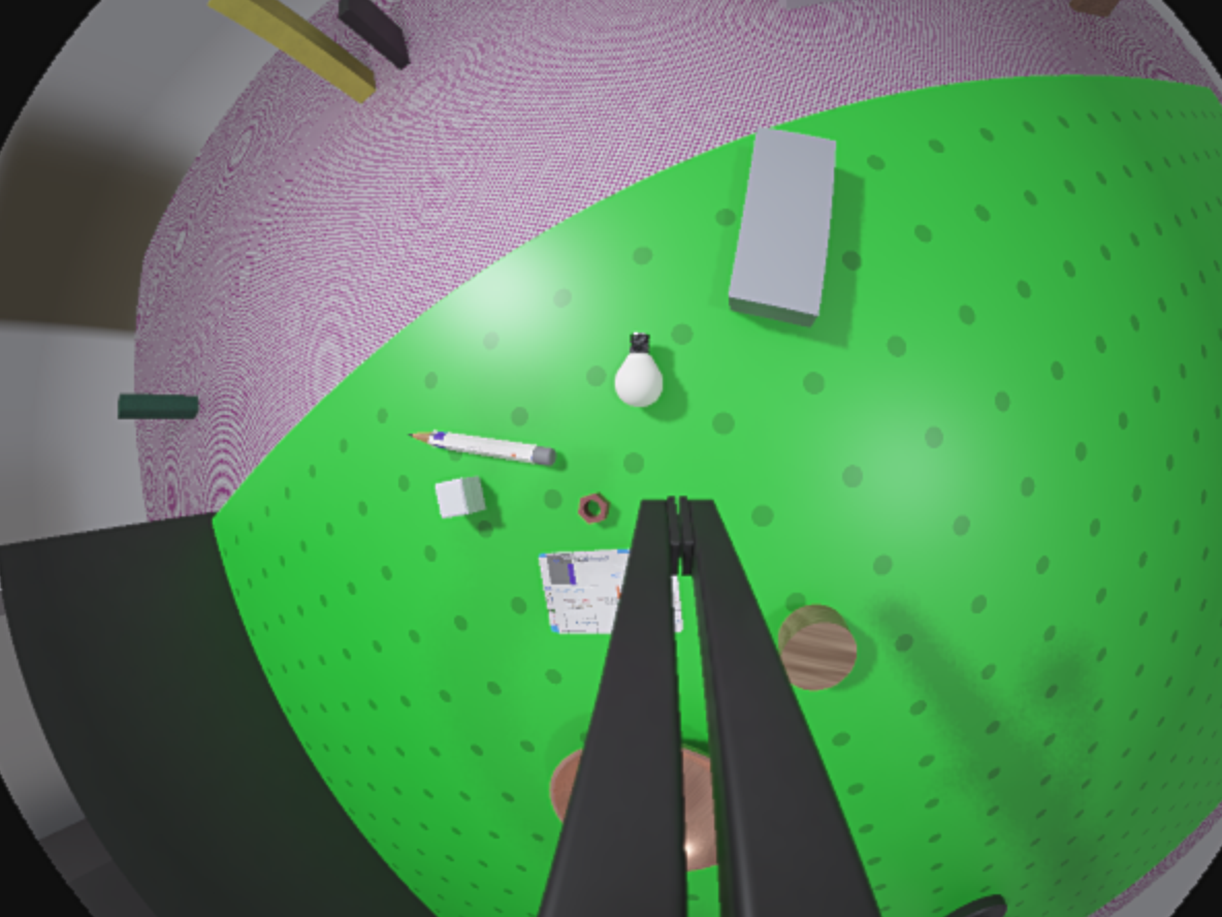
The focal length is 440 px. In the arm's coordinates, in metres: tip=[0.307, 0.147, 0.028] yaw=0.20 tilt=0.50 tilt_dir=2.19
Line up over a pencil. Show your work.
Pencil: pixel (490, 447)
Where the gripper would land: (709, 474)
Error right in the image ≈ -0.132 m
Error up in the image ≈ 0.014 m
Image right, in the arm's axes = (cos(yaw), sin(yaw)) = (cos(0.20), sin(0.20)) = (0.980, 0.199)
Image up, in the arm's axes = (-sin(yaw), cos(yaw)) = (-0.199, 0.980)
Move = error right × image right + error up × image up = -0.132 × (0.980, 0.199) + 0.014 × (-0.199, 0.980) = (-0.132, -0.013) m
Goal = tip + move = (0.307, 0.147) + (-0.132, -0.013) = (0.175, 0.134) m
Distance to move = √((-0.132)² + (-0.013)²) = 0.133 m
Lined up to begin with (within 0.02 m)? 0.133 ≥ 0.02, so no
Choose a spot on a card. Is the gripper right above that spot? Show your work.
Card: pixel (587, 589)
Where the gripper would land: (709, 474)
Error right in the image ≈ -0.073 m
Error up in the image ≈ -0.073 m
Image right, in the arm's axes = (cos(yaw), sin(yaw)) = (cos(0.20), sin(0.20)) = (0.980, 0.199)
Image up, in the arm's axes = (-sin(yaw), cos(yaw)) = (-0.199, 0.980)
Move = error right × image right + error up × image up = -0.073 × (0.980, 0.199) + (-0.073) × (-0.199, 0.980) = (-0.057, -0.086) m
Goal = tip + move = (0.307, 0.147) + (-0.057, -0.086) = (0.250, 0.061) m
Distance to move = √((-0.057)² + (-0.086)²) = 0.103 m
Lined up (within 0.02 m)? 0.103 ≥ 0.02, so no
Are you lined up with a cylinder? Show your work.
Cylinder: pixel (816, 647)
Where the gripper would land: (709, 474)
Error right in the image ≈ 0.062 m
Error up in the image ≈ -0.090 m
Image right, in the arm's axes = (cos(yaw), sin(yaw)) = (cos(0.20), sin(0.20)) = (0.980, 0.199)
Image up, in the arm's axes = (-sin(yaw), cos(yaw)) = (-0.199, 0.980)
Move = error right × image right + error up × image up = 0.062 × (0.980, 0.199) + (-0.090) × (-0.199, 0.980) = (0.079, -0.076) m
Goal = tip + move = (0.307, 0.147) + (0.079, -0.076) = (0.386, 0.071) m
Distance to move = √(0.079² + (-0.076)²) = 0.110 m
Lined up (within 0.02 m)? 0.110 ≥ 0.02, so no
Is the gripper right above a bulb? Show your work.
Bulb: pixel (638, 374)
Where the gripper would land: (709, 474)
Error right in the image ≈ -0.034 m
Error up in the image ≈ 0.052 m
Image right, in the arm's axes = (cos(yaw), sin(yaw)) = (cos(0.20), sin(0.20)) = (0.980, 0.199)
Image up, in the arm's axes = (-sin(yaw), cos(yaw)) = (-0.199, 0.980)
Move = error right × image right + error up × image up = -0.034 × (0.980, 0.199) + 0.052 × (-0.199, 0.980) = (-0.044, 0.044) m
Goal = tip + move = (0.307, 0.147) + (-0.044, 0.044) = (0.263, 0.191) m
Distance to move = √((-0.044)² + 0.044²) = 0.062 m
Lined up (within 0.02 m)? 0.062 ≥ 0.02, so no
